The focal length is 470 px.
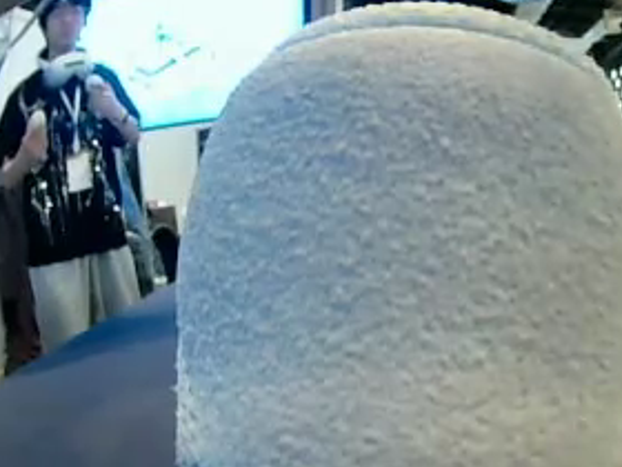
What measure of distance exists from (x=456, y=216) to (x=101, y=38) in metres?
2.236

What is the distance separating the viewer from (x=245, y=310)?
53mm

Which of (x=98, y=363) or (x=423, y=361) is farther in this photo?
(x=98, y=363)

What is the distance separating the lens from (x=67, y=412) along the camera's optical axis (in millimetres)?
248

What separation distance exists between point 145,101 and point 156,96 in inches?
2.06

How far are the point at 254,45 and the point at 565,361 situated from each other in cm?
206.6

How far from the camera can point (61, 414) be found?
0.245 metres

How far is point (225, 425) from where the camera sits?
0.164 feet

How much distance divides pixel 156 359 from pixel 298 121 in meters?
0.315

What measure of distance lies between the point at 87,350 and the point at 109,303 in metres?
1.186

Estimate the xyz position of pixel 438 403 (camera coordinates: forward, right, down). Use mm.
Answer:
(43, 12, 17)

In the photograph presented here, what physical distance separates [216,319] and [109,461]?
0.188 meters

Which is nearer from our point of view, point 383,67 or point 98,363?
point 383,67

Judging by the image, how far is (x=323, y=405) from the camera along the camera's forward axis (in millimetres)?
46

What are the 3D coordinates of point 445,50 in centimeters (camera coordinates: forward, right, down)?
(5.1, 1.5, -2.2)

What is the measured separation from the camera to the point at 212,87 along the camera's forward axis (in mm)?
1916

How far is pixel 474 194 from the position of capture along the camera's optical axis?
47 millimetres

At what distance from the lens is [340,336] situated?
0.048 meters

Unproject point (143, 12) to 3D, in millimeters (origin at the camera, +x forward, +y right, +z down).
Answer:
(1847, -802, -982)

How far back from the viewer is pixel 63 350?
374 mm

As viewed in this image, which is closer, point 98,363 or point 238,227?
point 238,227
